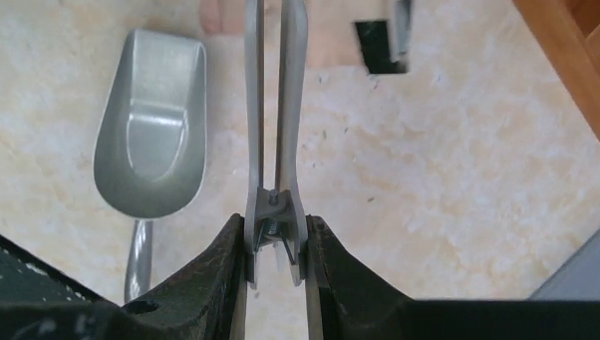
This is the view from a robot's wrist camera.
Roughly how far is point [120, 263] from point [562, 320] in the actual scene? Answer: 39.2 cm
the depth at point [120, 263]? Answer: 37.6 cm
What's the depth to point [440, 142]? Answer: 42.5 cm
how far is point [182, 231] from point [169, 59] in real life Answer: 15.3 cm
